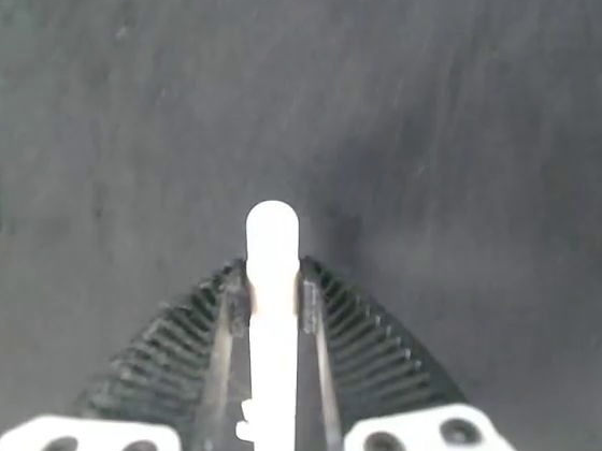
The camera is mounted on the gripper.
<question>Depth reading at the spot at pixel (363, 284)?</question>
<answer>15.4 cm</answer>
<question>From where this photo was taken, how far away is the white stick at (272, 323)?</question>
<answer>13.0 cm</answer>
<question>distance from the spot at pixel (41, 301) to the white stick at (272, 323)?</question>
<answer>8.7 cm</answer>
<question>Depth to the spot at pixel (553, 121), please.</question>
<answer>12.8 cm</answer>
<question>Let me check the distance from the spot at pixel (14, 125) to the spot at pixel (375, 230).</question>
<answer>10.7 cm</answer>
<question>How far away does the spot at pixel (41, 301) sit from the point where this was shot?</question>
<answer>16.5 cm</answer>
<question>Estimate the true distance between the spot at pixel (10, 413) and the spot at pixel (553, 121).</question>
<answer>21.5 cm</answer>
